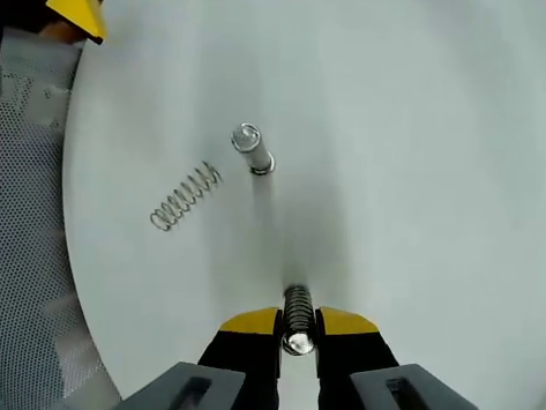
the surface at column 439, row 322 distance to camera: 0.136 metres
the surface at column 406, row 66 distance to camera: 0.143 metres
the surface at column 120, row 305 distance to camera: 0.148 metres
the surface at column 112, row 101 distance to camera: 0.153 metres
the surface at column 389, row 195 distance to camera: 0.141 metres
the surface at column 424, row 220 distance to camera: 0.139 metres
